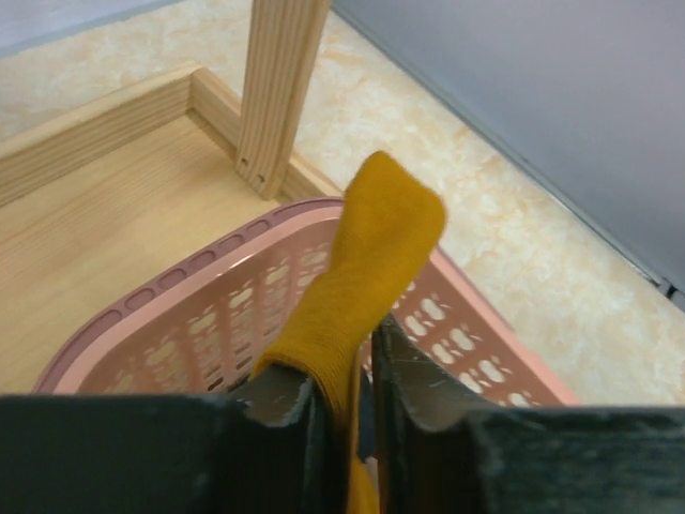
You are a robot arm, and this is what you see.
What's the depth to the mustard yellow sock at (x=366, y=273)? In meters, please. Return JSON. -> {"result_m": 0.12}
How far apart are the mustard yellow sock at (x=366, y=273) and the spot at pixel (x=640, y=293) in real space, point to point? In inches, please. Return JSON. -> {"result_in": 19}
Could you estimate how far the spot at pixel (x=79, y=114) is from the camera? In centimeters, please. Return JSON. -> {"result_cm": 37}
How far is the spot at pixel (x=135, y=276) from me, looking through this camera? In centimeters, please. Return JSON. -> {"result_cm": 37}
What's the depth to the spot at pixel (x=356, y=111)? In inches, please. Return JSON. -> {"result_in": 20}
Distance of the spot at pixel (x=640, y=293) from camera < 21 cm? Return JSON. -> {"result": false}
